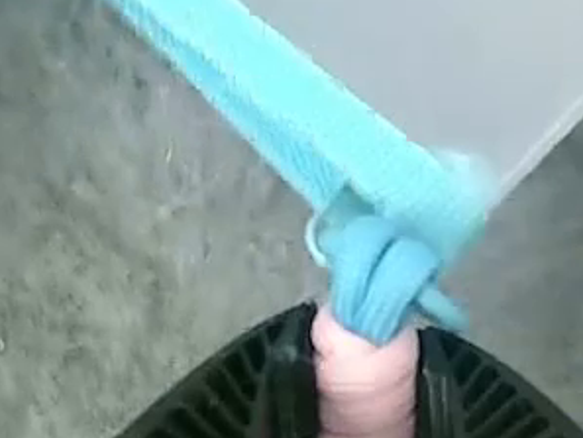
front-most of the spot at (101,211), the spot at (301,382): The spot at (301,382)
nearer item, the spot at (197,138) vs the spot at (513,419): The spot at (513,419)
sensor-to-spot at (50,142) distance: 21.7cm
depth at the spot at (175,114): 21.7cm
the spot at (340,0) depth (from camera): 21.4cm
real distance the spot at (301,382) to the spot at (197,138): 11.2cm
